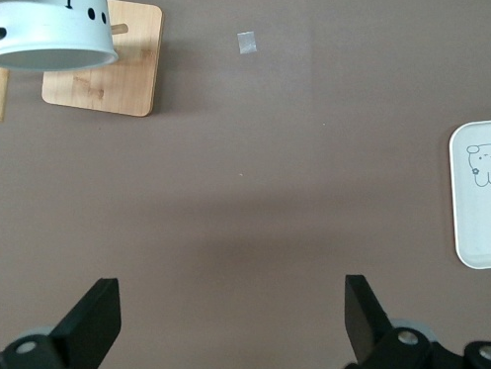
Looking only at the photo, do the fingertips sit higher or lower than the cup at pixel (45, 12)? lower
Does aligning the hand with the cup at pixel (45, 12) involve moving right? no
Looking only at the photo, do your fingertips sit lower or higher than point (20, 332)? higher
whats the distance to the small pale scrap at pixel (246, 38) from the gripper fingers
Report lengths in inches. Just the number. 17.4
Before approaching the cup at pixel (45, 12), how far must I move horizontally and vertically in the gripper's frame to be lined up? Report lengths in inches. 5.6 to the left, then 5.7 up
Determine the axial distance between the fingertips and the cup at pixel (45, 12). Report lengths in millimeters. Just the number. 120
